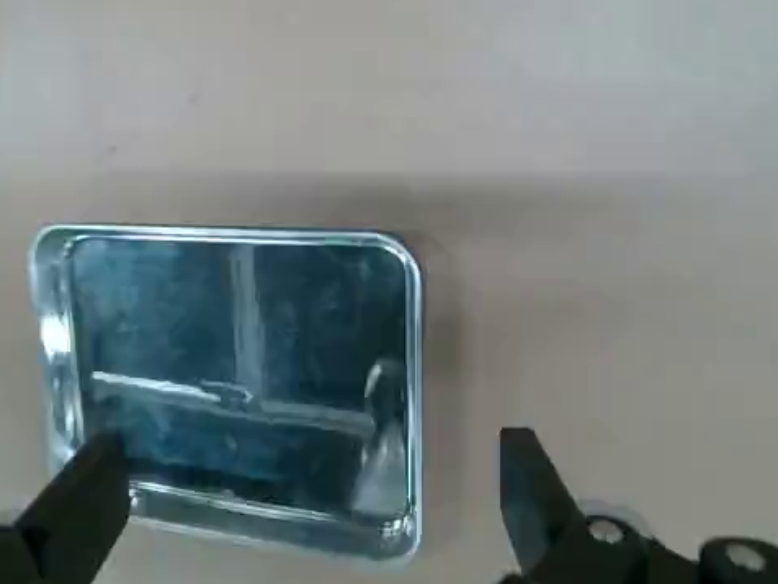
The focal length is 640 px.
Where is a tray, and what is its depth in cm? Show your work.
Pixel: (229, 370)
Edge pixels: (223, 533), (230, 227)
Size in pixels = sqrt((230 - 223)^2 + (533 - 227)^2) = 306 px
True size ≈ 20.5 cm
Depth = focal length * true size / size in pixels = 640 * 20.5 / 306 = 42.9 cm
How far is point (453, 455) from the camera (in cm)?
38.7
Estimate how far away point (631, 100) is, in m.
0.330
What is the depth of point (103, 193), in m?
0.430
